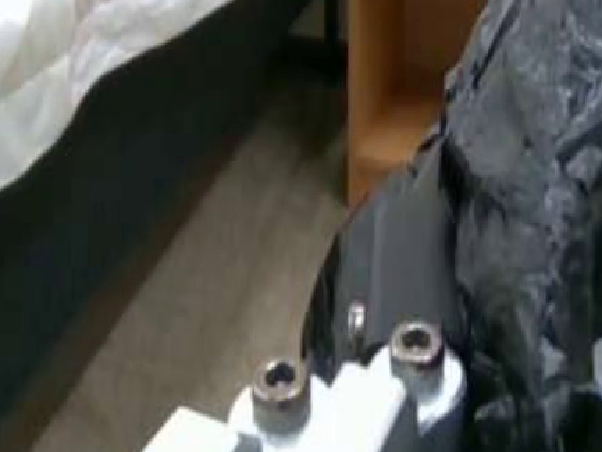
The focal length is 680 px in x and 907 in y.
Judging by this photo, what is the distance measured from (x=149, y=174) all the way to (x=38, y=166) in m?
0.170

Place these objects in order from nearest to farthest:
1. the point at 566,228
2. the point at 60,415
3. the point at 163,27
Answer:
the point at 566,228 < the point at 163,27 < the point at 60,415

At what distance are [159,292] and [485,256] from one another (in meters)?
0.871

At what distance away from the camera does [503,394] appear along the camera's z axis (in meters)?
0.091

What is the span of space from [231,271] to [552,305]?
2.910 feet

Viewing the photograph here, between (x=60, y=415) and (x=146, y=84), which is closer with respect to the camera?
(x=146, y=84)

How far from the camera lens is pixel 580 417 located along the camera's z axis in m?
0.090

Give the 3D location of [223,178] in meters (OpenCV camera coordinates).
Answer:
(-0.121, -0.060, 1.135)

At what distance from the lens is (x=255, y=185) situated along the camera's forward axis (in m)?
1.117

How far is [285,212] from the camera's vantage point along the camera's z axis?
1056 mm

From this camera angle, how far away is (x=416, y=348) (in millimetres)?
97

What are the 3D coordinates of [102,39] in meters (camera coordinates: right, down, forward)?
(-0.138, -0.100, 0.505)

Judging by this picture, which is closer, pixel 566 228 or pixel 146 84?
pixel 566 228

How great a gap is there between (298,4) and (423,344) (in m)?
0.980

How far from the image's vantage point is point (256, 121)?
4.171ft

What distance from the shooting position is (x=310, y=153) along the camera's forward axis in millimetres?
1182

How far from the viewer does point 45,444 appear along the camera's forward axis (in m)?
0.777

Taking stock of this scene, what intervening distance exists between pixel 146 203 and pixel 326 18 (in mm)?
788

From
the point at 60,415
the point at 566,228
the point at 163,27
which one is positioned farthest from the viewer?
the point at 60,415

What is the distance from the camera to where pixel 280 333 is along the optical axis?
2.855 ft

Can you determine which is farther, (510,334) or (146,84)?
(146,84)

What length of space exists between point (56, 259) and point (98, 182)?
6.3 centimetres

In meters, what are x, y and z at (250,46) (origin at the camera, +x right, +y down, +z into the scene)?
(-0.060, -0.171, 0.873)
